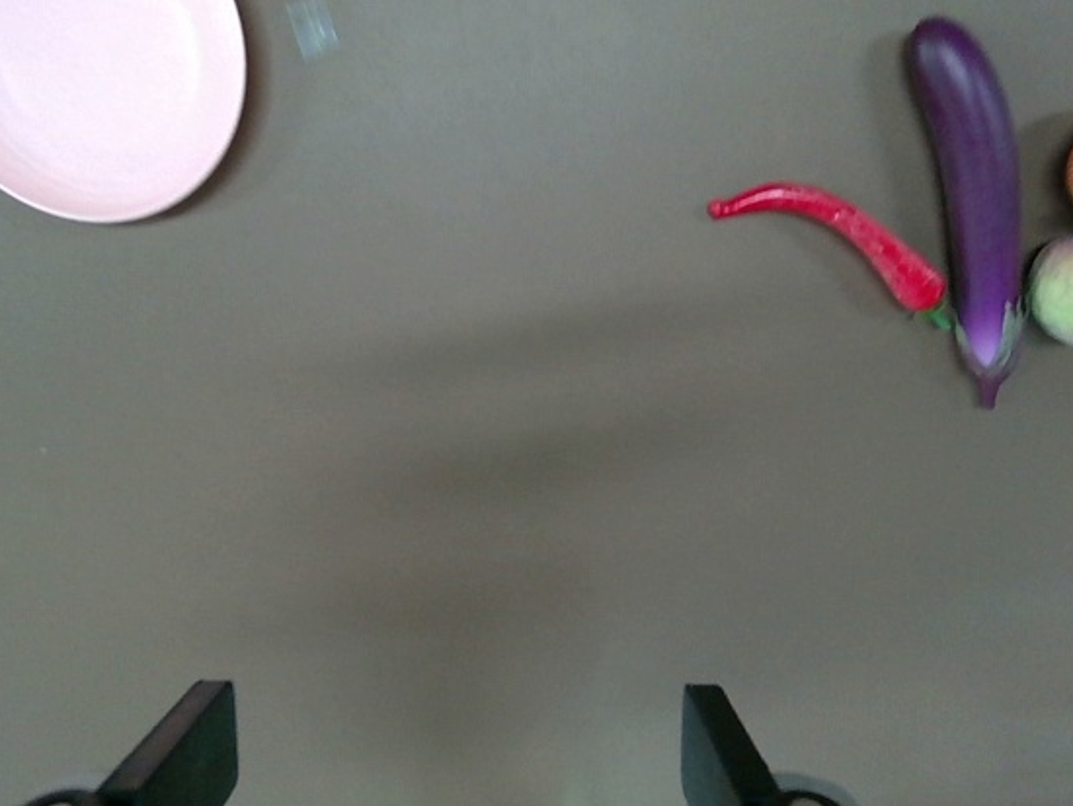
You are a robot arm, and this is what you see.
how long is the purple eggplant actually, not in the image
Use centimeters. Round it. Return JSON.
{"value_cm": 22}
